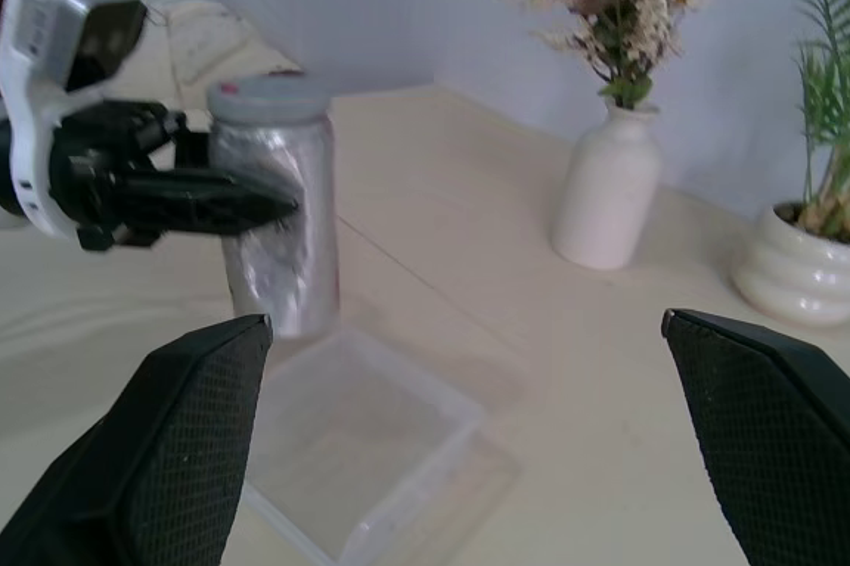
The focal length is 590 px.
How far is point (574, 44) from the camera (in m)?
0.43
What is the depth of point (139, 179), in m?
0.25
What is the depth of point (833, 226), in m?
0.46
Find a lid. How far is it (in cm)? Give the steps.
Position in the image: (254, 100)
Endpoints: (208, 103), (327, 95)
Apparent size = √((327 − 208)² + (103 − 95)²) = 119 px
Actual size ≈ 5.1 cm
Depth = focal length × actual size / apparent size = 590 × 5.1 / 119 = 25.3 cm
